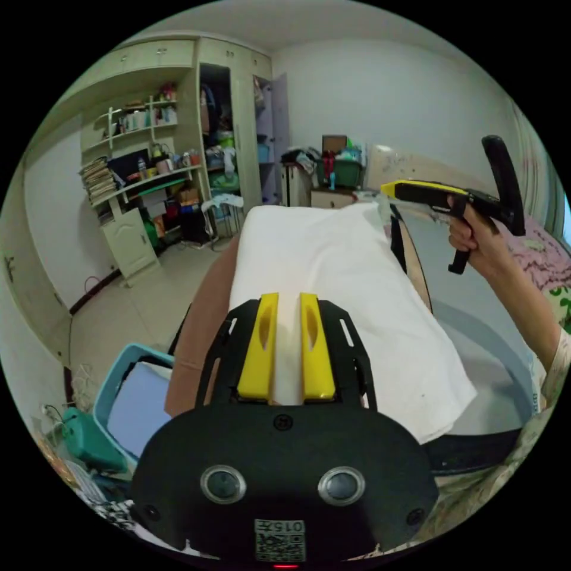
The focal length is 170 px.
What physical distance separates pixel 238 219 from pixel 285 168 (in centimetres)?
114.9

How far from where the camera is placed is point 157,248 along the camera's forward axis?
6.592ft

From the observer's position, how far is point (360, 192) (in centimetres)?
184.0

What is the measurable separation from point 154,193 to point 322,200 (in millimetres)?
2318

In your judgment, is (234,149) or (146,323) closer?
(146,323)

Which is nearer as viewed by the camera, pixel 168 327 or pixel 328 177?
pixel 168 327

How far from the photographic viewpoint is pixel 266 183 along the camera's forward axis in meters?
3.090

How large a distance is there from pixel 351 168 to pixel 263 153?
1.716 m

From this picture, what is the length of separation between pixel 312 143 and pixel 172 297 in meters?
3.185

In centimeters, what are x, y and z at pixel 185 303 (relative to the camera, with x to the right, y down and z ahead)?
(-94.7, 10.1, 139.6)

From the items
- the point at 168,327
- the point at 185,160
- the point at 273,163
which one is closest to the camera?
the point at 168,327

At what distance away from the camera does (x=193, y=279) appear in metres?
1.656

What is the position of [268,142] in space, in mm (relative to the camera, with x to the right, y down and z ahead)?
(-363, -2890, 2456)

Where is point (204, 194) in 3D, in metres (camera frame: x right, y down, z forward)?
(-1.197, -1.402, 2.003)

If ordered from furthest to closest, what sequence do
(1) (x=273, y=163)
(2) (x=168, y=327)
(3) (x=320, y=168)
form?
(1) (x=273, y=163) → (3) (x=320, y=168) → (2) (x=168, y=327)

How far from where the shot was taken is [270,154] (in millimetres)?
2627

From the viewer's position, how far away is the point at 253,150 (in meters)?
2.196

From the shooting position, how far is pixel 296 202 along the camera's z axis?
2.489 meters

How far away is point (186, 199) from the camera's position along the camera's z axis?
1862 mm

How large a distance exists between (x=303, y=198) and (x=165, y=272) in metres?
2.334

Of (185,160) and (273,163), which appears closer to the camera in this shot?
(185,160)

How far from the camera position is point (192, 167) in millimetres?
1630

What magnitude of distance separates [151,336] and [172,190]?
2044 mm
